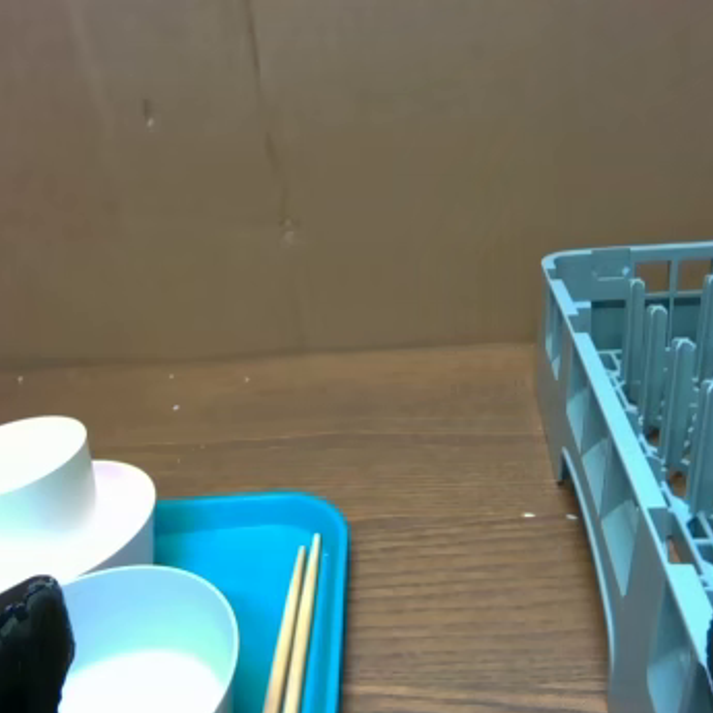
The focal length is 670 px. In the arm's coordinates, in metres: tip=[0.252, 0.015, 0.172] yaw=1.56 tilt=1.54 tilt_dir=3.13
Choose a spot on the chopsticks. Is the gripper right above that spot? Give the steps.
Chopsticks: pixel (292, 641)
Spot straight below the gripper: below the picture
Error right in the picture ≈ -0.063 m
Error up in the picture ≈ 0.160 m
Picture right, in the arm's axes = (cos(yaw), sin(yaw)) = (cos(1.56), sin(1.56)) = (0.011, 1.000)
Picture up, in the arm's axes = (-sin(yaw), cos(yaw)) = (-1.000, 0.011)
Move = error right · picture right + error up · picture up = -0.063 · (0.011, 1.000) + 0.160 · (-1.000, 0.011) = (-0.161, -0.061) m
Goal = tip + move = (0.252, 0.015) + (-0.161, -0.061) = (0.091, -0.046) m
Distance to move = √((-0.161)² + (-0.061)²) = 0.172 m
Lined up (within 0.02 m)? 0.172 ≥ 0.02, so no
